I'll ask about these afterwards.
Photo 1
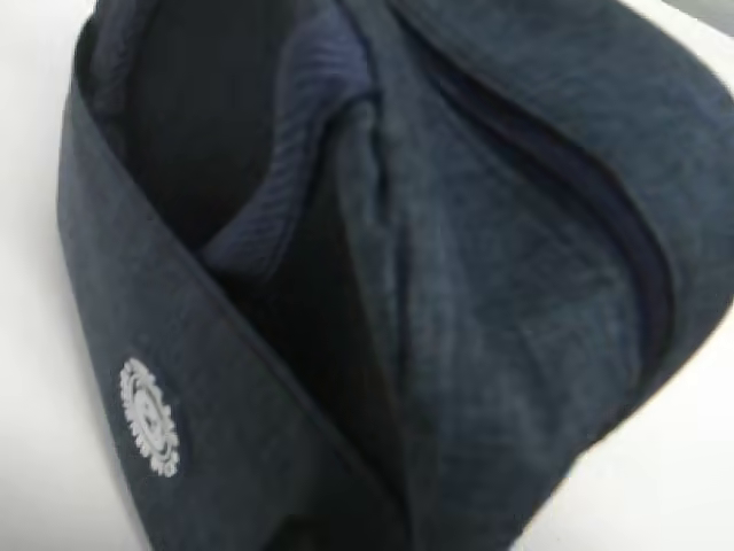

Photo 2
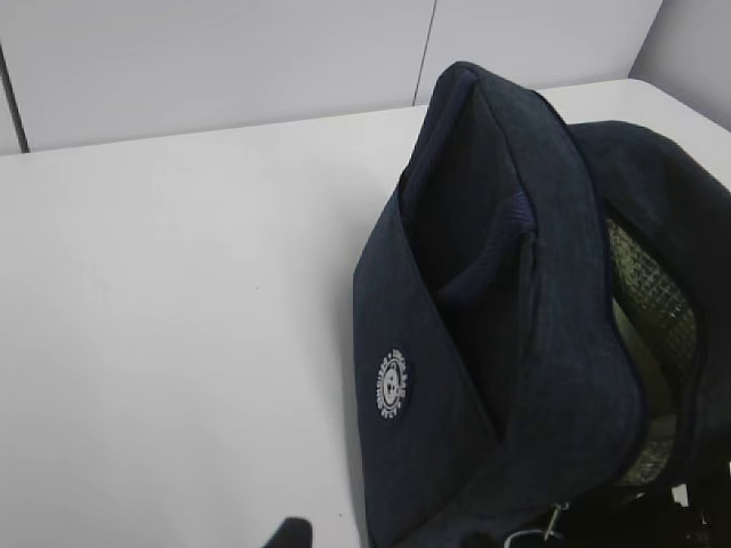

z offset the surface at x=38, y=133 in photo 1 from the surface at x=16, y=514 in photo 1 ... 10.7 cm
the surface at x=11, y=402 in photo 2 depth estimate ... 31.5 cm
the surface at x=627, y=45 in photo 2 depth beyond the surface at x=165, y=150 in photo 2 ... 24.2 cm
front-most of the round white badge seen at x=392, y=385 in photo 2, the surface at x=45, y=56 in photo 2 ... the round white badge seen at x=392, y=385 in photo 2
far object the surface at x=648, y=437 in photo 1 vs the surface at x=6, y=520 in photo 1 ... the surface at x=648, y=437 in photo 1
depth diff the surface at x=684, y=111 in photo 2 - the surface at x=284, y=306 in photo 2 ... 32.6 cm
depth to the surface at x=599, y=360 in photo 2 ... 19.7 cm
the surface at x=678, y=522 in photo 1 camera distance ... 25.7 cm
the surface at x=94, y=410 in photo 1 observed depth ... 22.7 cm
